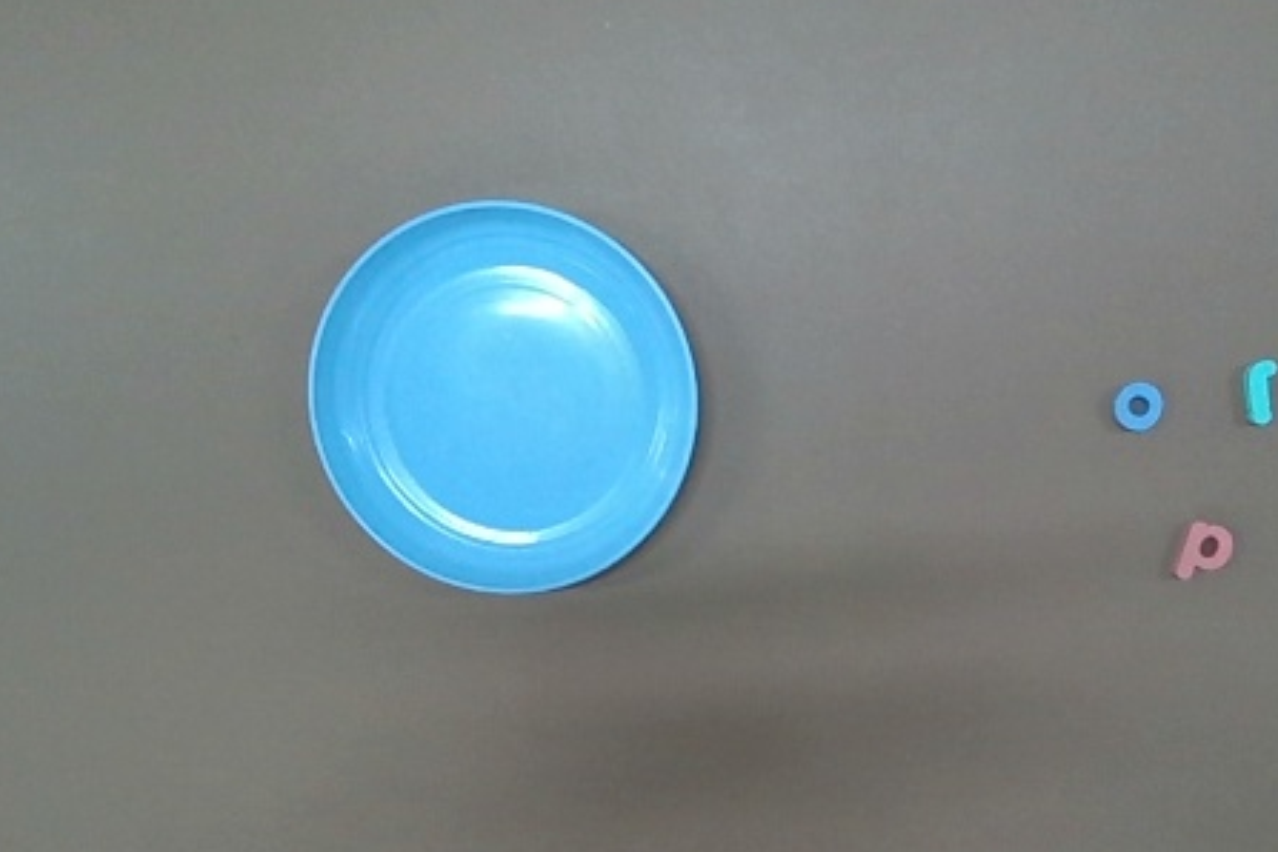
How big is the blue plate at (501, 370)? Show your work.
Physical span ≈ 19.8 cm
Edge pixels: (503, 201), (503, 590)
Span in the image = 590 − 201 = 389 px
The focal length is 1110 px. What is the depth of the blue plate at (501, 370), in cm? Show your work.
Depth = focal length × physical span ÷ span in the image = 1110 × 19.8 ÷ 389 = 56.5 cm
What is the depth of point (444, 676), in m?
0.61
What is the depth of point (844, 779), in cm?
61.5
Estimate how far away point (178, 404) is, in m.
0.58
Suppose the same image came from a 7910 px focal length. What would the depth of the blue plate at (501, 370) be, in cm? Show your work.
Depth = focal length × physical span ÷ span in the image = 7910 × 19.8 ÷ 389 = 402.6 cm
